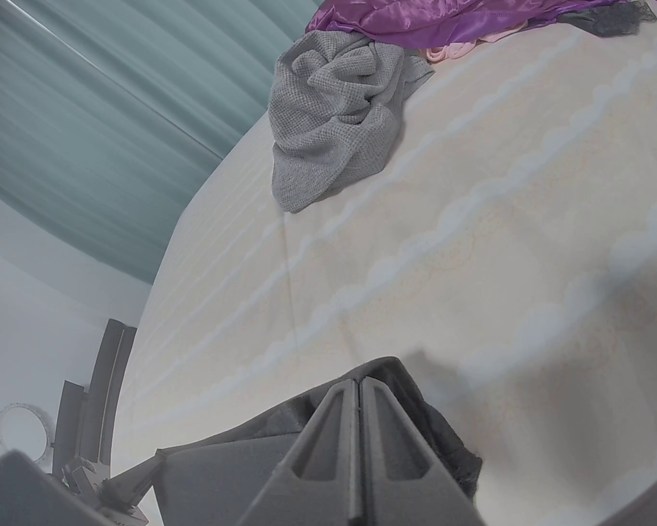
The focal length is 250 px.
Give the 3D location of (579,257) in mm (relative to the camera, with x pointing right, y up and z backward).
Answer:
(109, 2, -77)

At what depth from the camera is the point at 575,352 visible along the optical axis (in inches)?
2.62

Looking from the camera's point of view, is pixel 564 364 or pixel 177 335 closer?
pixel 564 364

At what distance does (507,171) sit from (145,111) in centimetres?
175.3

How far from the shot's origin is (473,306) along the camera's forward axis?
10.6 cm

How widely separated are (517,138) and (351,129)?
4.71 inches

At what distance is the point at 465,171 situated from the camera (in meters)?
0.14

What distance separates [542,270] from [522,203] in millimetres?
40

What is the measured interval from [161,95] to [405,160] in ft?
5.22

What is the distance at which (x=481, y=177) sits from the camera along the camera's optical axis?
130 mm

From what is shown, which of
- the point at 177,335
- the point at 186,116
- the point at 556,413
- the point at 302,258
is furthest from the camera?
the point at 186,116

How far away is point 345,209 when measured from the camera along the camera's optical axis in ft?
0.69

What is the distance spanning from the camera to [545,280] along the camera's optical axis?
8.6cm

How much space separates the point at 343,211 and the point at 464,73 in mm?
188

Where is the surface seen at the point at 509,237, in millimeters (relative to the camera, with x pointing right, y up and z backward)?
(90, 12, -105)

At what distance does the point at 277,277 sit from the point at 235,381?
0.11 meters

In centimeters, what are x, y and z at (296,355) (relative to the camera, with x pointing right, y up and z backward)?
(-2.4, -6.7, -17.6)

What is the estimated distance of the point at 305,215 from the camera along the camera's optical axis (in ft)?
0.84

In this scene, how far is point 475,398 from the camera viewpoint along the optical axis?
0.09 metres

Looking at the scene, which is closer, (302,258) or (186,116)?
(302,258)

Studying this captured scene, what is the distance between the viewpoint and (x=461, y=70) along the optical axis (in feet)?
0.62

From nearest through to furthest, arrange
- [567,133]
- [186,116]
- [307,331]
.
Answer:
[567,133]
[307,331]
[186,116]

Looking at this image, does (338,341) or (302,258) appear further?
(302,258)
